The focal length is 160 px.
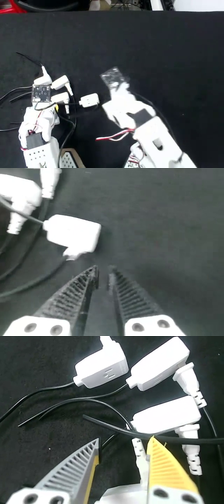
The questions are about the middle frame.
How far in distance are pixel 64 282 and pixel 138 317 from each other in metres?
0.120

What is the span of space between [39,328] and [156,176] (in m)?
0.193

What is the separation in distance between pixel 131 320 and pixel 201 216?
6.34 inches

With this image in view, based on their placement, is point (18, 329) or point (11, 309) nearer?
point (18, 329)

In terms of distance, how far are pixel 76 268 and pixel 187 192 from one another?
0.519ft

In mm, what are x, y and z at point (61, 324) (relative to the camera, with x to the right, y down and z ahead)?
(-22, 34, 73)

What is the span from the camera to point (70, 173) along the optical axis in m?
0.195

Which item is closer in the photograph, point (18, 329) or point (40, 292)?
point (18, 329)

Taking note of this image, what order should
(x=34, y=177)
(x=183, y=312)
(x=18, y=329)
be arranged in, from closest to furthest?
(x=18, y=329) < (x=183, y=312) < (x=34, y=177)

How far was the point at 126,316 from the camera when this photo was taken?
8.4 cm

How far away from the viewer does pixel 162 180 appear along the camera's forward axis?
0.627 feet

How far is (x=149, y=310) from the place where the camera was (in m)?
0.087

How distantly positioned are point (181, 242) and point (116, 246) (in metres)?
0.075

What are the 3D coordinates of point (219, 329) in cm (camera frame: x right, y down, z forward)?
(11.9, 8.7, 17.2)

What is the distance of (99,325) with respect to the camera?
17.7 cm

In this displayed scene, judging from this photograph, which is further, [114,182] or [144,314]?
[114,182]

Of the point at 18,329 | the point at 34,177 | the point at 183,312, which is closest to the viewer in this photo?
the point at 18,329

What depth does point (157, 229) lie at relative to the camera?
0.607ft

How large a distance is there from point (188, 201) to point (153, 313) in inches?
6.03

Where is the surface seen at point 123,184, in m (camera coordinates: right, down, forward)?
(0.016, -0.078, 0.192)

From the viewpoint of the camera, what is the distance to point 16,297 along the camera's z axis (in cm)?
18.3

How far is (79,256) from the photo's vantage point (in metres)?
0.184

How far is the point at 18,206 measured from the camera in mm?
169
